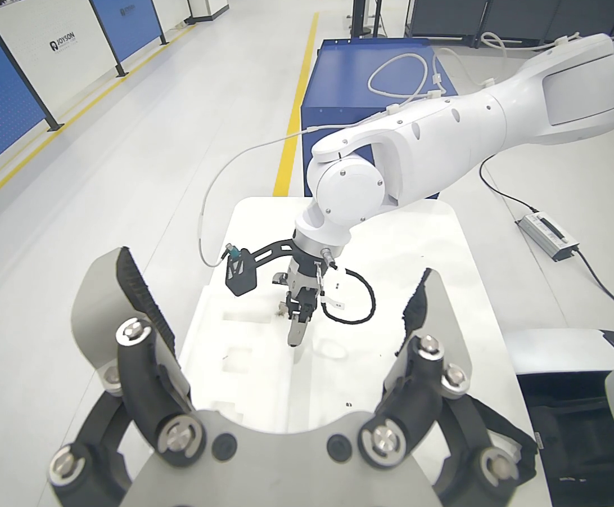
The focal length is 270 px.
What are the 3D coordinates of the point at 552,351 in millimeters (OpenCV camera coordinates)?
(671, 266, 735)

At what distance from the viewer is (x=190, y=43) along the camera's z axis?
4035mm

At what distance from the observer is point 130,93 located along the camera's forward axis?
9.563 feet

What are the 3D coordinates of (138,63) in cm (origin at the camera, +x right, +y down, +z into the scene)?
(-245.1, -278.2, 363.5)

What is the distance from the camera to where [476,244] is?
4.702 feet

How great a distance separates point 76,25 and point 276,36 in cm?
254.2

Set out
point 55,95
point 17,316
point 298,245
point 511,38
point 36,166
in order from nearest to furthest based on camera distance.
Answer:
point 298,245
point 17,316
point 36,166
point 55,95
point 511,38

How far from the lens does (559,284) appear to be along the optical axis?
4.154ft

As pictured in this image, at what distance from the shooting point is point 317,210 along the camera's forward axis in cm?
34.2

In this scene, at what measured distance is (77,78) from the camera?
269.7 cm

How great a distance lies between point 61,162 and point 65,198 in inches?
23.93

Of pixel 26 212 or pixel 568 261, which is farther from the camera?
pixel 26 212

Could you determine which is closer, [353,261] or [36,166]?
[353,261]

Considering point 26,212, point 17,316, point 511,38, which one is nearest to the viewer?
point 17,316

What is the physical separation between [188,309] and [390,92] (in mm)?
1156

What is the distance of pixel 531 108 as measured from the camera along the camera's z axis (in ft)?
0.927

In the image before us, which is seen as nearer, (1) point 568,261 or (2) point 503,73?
(1) point 568,261

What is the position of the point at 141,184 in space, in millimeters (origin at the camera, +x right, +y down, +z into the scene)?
(-1185, -500, 1832)

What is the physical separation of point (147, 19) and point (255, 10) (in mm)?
2511

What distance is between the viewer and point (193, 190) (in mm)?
1764

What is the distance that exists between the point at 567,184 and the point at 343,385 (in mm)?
2133

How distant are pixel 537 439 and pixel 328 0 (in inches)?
281.80

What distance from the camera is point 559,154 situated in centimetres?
192.2
